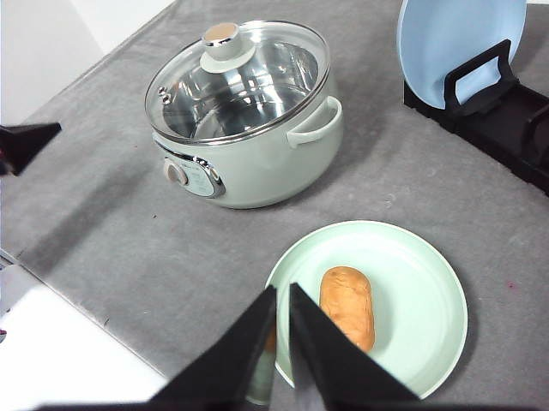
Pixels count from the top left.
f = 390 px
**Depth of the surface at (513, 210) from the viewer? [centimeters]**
43.8

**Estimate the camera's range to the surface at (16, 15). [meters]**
1.281

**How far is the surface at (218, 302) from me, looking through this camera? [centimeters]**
45.3

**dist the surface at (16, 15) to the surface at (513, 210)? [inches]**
61.2

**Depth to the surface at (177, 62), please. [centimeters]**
52.0

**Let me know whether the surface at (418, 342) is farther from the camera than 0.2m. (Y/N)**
Y

